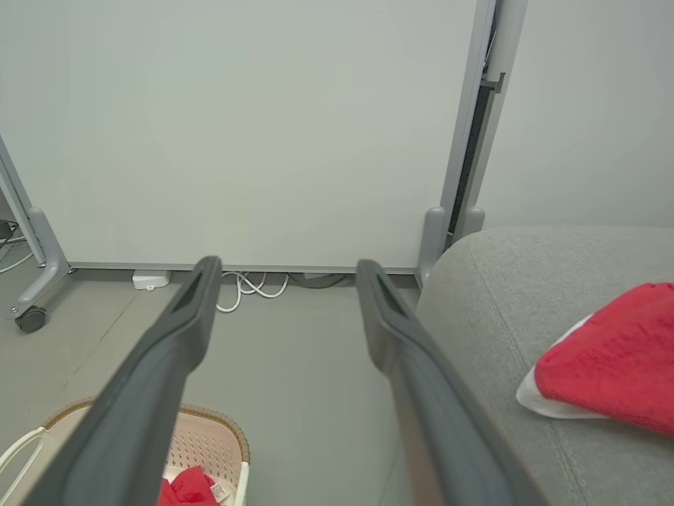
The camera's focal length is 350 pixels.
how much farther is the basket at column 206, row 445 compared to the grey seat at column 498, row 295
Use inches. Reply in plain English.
Along the optical axis, the basket at column 206, row 445 is offset behind the grey seat at column 498, row 295 by 3in.
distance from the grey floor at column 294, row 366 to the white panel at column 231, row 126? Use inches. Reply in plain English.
The estimated distance from the white panel at column 231, row 126 to the grey floor at column 294, row 366 is 20in.
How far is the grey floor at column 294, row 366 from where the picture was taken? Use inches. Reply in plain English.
The estimated depth of the grey floor at column 294, row 366 from the camera is 27in.
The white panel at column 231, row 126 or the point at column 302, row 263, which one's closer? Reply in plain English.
Comparing how far the point at column 302, row 263 and the white panel at column 231, row 126 are from the camera, the nearer is the white panel at column 231, row 126.
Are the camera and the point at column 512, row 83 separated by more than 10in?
Yes
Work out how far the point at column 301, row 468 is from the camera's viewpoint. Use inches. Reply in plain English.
In this image, the depth of the point at column 301, row 468 is roughly 21in.
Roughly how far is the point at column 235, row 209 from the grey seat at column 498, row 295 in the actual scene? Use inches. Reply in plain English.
The direct distance between the point at column 235, row 209 and the grey seat at column 498, row 295 works out to 22in.
